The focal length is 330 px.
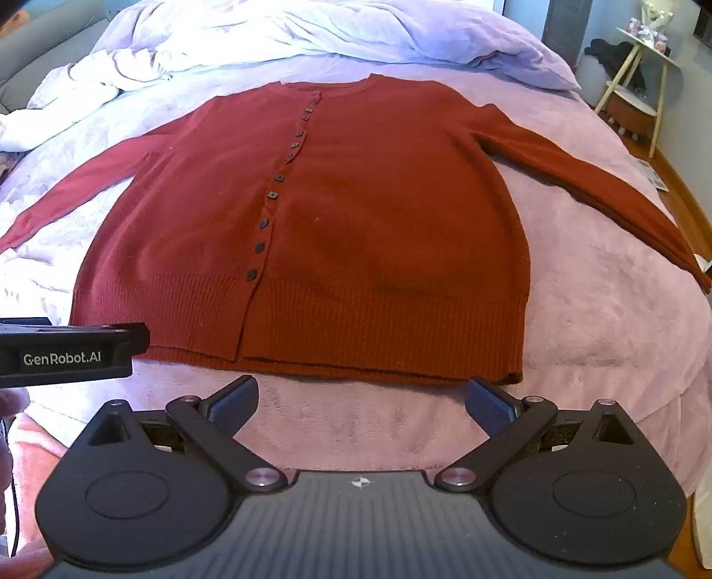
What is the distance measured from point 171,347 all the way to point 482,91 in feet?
1.970

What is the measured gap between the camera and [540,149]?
1.186 ft

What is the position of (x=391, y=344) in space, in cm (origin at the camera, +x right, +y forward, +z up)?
(2.2, 24.2, -3.0)

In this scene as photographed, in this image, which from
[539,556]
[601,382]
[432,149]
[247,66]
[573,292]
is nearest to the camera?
[539,556]

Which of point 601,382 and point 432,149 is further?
point 432,149

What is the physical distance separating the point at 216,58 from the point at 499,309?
851 millimetres

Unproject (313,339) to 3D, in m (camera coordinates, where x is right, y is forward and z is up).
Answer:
(-0.036, 0.248, -0.027)

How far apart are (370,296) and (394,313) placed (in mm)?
24

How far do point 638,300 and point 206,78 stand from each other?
912mm

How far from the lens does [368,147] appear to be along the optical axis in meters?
0.366

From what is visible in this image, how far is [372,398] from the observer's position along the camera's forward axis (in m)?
0.234

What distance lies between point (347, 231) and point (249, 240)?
90 mm

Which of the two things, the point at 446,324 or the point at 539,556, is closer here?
the point at 539,556

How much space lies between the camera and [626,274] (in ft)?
0.855

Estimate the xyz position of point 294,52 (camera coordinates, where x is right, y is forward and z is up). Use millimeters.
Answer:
(-155, 606, 586)

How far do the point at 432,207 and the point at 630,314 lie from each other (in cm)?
22.4

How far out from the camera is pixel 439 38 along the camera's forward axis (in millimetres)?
496

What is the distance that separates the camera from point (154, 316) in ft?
0.846

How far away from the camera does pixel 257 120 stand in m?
0.419

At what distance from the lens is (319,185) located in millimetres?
328

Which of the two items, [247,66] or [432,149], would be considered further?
[247,66]

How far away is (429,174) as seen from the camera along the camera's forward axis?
1.098ft

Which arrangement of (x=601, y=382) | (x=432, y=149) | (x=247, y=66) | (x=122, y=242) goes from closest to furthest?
1. (x=601, y=382)
2. (x=122, y=242)
3. (x=432, y=149)
4. (x=247, y=66)
